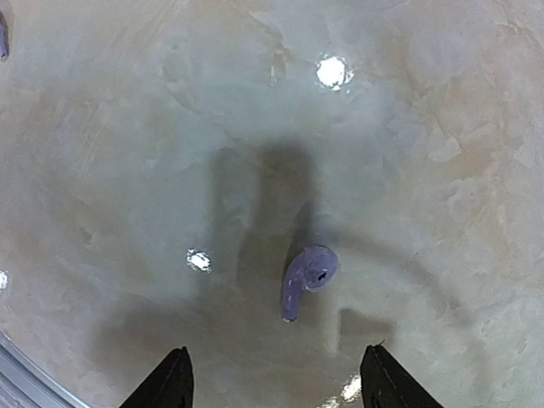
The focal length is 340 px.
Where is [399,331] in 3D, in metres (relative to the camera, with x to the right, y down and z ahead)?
(0.053, 0.054, 0.130)

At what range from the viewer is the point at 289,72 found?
113 mm

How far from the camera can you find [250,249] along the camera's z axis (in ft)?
0.417

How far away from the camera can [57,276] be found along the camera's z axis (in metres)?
0.138

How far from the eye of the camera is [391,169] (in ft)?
0.384

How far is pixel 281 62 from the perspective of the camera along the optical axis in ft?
0.369

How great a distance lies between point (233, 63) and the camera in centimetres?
11.4

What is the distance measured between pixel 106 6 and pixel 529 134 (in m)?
0.179

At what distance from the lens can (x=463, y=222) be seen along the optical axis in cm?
11.9

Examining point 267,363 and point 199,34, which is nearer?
point 199,34

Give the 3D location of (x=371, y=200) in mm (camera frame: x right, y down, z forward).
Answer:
(36, -1, 120)

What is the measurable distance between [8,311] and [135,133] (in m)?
0.133

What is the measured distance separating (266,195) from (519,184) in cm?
10.2

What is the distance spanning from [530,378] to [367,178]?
0.148 m

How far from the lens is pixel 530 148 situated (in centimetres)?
11.0

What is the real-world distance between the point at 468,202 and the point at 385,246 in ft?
0.122

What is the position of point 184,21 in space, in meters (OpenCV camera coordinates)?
(-0.032, -0.067, 0.111)

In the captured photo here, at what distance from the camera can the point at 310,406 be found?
0.141 meters

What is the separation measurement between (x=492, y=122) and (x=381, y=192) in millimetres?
53

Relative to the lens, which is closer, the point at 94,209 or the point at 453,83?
the point at 453,83

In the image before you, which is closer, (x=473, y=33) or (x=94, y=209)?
(x=473, y=33)
